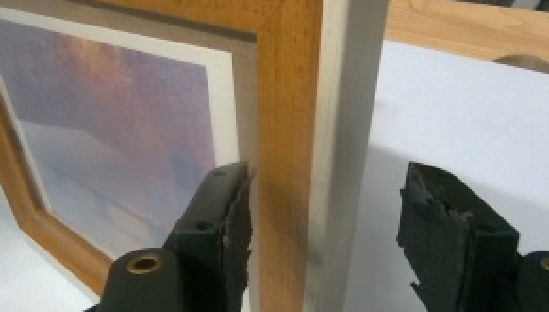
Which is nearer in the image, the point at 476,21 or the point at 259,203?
the point at 259,203

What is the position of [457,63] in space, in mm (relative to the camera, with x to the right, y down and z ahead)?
(139, -70, 310)

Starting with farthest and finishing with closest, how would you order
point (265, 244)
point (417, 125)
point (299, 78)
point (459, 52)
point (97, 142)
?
point (459, 52), point (417, 125), point (97, 142), point (265, 244), point (299, 78)

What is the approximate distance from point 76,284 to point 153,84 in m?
0.19

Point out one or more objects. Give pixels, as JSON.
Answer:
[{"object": "notch", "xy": [525, 63]}]

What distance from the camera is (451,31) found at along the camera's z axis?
0.36 metres

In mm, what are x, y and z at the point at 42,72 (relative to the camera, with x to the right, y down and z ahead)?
(-100, -36, 182)

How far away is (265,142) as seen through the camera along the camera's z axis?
9.4 centimetres

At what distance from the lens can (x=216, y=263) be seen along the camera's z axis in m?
0.07

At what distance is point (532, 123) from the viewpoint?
256 millimetres

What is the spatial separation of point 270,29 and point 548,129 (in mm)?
240

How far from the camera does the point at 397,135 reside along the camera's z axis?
10.95 inches

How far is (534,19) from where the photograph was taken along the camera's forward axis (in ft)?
1.14

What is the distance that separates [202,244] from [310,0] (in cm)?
4.6

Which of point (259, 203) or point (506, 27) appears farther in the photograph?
point (506, 27)

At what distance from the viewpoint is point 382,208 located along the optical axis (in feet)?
0.80

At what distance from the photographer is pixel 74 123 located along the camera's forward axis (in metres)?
0.18

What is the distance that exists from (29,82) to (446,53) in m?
0.28
